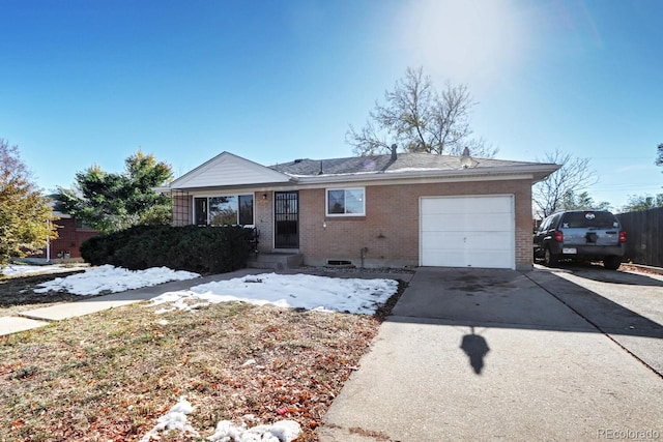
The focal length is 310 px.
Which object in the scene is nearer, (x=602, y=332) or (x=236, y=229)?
(x=602, y=332)

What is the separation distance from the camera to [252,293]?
19.5 feet

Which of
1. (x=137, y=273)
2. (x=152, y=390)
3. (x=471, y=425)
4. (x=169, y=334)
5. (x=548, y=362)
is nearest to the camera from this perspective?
(x=471, y=425)

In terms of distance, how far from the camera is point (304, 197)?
10617 mm

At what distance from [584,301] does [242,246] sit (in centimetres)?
845

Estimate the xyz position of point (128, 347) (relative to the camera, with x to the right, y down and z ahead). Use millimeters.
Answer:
(-2184, 1363, 3371)

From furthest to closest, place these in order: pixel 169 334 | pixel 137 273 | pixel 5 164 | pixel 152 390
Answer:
pixel 5 164, pixel 137 273, pixel 169 334, pixel 152 390

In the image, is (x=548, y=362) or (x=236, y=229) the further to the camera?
(x=236, y=229)

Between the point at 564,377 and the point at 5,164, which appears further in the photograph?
the point at 5,164

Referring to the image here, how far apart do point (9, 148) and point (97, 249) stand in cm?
1664

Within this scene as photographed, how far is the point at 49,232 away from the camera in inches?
342

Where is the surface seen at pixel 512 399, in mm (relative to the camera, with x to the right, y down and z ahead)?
(1383, 1363, 2391)

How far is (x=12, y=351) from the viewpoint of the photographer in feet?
10.9

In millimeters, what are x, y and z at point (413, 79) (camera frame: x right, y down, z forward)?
(6085, -10487, 23094)

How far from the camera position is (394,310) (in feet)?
16.1

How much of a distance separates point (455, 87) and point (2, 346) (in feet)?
85.2

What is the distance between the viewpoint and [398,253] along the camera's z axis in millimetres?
9500

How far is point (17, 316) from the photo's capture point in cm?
471

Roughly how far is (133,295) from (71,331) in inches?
88.3

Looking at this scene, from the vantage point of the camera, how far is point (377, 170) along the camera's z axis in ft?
33.8

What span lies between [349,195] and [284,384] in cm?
790

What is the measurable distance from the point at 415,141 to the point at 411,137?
1.47ft

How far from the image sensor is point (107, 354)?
10.5ft
